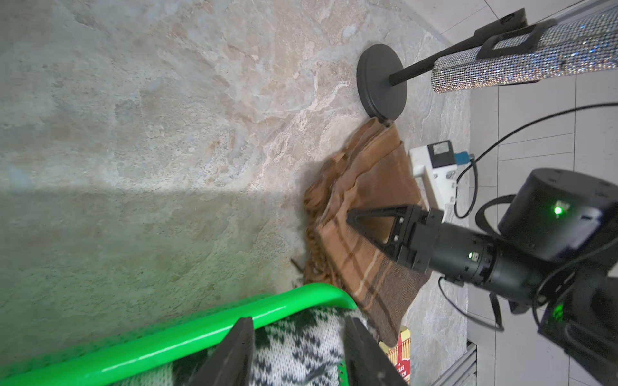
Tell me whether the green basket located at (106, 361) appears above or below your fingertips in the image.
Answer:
Below
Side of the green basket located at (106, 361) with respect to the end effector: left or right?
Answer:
Left
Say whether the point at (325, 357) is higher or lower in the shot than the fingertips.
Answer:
Lower
